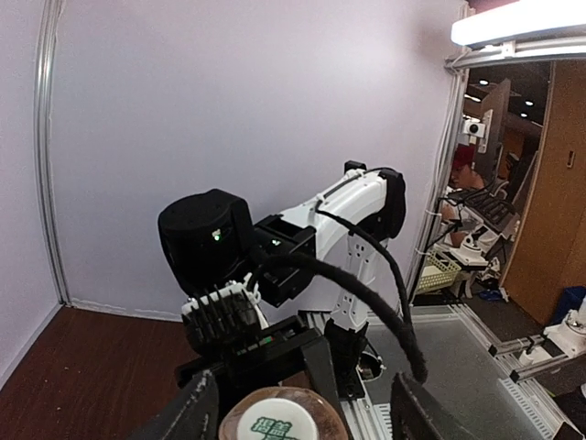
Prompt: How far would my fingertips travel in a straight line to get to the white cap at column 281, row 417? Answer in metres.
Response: 0.014 metres

